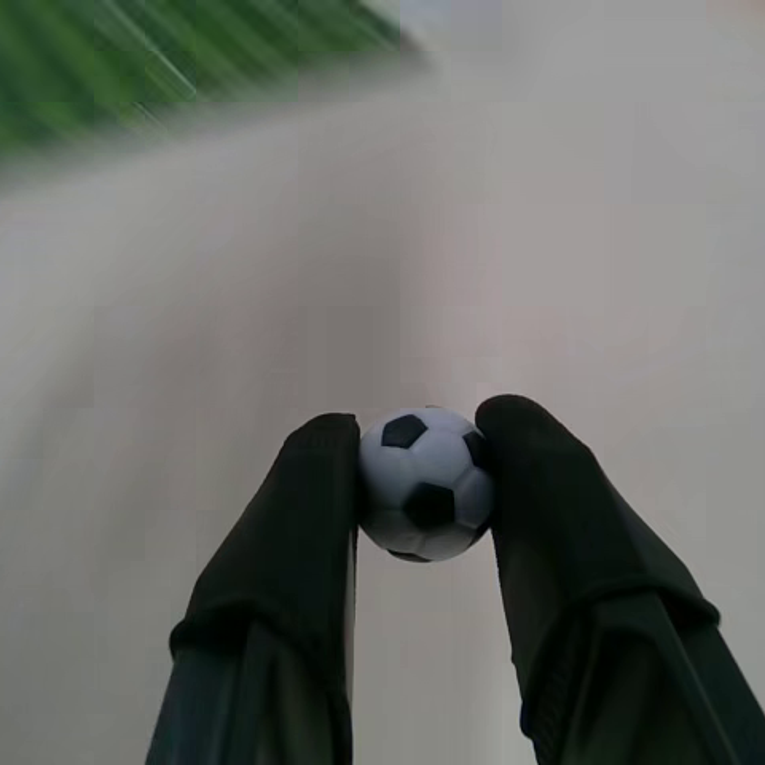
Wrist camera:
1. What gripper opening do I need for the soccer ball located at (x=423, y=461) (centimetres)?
Around 1.7 cm across.
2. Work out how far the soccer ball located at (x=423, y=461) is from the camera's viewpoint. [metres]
Roughly 0.082 m from the viewpoint.
